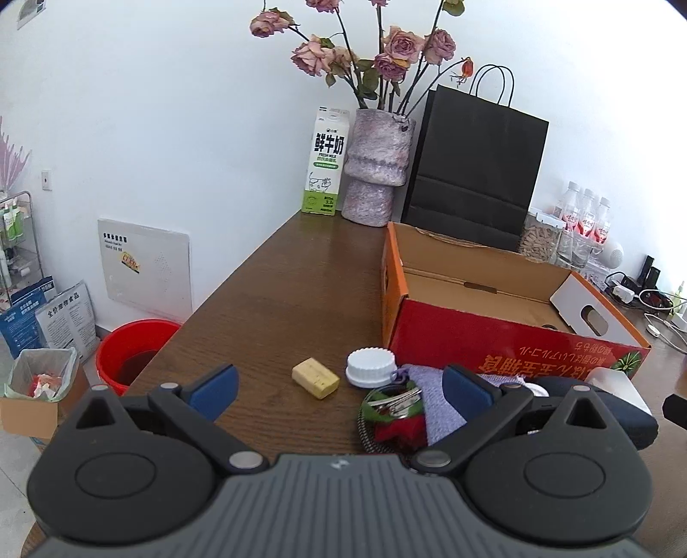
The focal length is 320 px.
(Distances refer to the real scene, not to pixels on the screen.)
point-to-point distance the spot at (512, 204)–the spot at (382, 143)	11.7 inches
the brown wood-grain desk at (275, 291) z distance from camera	14.5 inches
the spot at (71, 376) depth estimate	23.5 inches
